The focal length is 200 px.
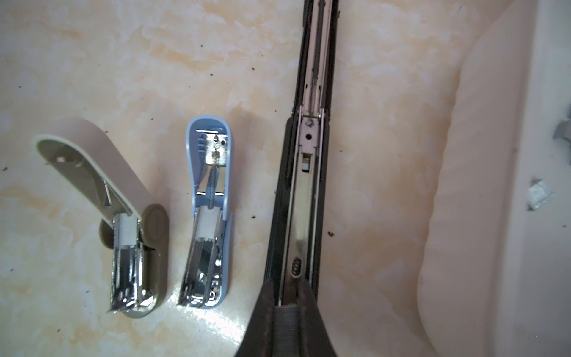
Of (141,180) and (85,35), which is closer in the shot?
(141,180)

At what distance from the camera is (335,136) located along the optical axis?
0.15 meters

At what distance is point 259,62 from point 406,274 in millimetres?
182

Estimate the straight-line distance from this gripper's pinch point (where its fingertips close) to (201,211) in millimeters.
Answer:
69

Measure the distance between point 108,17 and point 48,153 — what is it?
0.513 feet

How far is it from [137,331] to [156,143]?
0.12 metres

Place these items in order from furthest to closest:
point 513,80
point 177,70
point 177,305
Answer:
point 177,70 → point 177,305 → point 513,80

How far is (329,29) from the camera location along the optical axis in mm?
139

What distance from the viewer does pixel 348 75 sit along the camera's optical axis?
0.518ft

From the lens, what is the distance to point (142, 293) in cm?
12.2

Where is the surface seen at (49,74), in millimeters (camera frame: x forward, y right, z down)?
(164, -193, -81)

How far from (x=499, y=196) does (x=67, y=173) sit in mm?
194

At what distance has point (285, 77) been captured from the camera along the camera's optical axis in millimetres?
159

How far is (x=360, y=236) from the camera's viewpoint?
13.8 cm

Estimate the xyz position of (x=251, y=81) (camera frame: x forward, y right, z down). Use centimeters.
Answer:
(15.9, -2.6, -7.3)

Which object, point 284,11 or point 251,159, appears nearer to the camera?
point 251,159

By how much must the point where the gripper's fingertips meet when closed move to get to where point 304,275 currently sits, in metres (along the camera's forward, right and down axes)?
(0.010, 0.012, -0.003)

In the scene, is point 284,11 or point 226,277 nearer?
point 226,277

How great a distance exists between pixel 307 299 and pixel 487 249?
0.08 meters

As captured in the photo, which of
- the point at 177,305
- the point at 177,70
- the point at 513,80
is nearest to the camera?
the point at 513,80

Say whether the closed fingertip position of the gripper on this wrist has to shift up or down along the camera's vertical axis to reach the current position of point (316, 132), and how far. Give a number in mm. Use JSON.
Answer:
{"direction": "up", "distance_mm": 77}

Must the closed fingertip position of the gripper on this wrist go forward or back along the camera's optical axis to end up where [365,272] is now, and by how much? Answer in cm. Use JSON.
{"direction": "forward", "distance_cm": 4.0}

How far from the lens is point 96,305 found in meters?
0.14

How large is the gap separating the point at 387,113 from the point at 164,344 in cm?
21.7

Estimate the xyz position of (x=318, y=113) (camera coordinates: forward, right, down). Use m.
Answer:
(0.124, 0.021, -0.038)

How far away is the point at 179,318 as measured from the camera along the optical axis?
0.436 ft

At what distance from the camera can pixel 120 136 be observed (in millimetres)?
154
